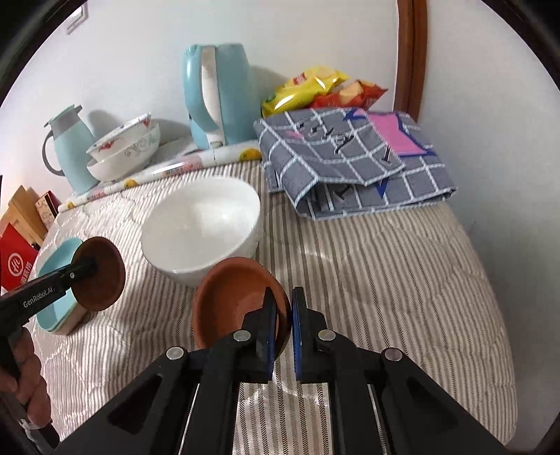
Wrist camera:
Query: Out of the white bowl at (203, 224) and the surface at (162, 253), which one is the farther away?
Result: The white bowl at (203, 224)
Query: Please compare the surface at (132, 317) and the surface at (272, 199) and say which is nearer to the camera.
Result: The surface at (132, 317)
Query: From the viewpoint of this shot, is the surface at (429, 170) under 50 cm away? (yes/no)
Result: Yes
Query: The surface at (296, 102) nearer to the lens than the surface at (176, 280)? (yes/no)
Result: No
Query: Depth to the surface at (304, 417), please. [cm] A rough figure will do.
Result: 13 cm
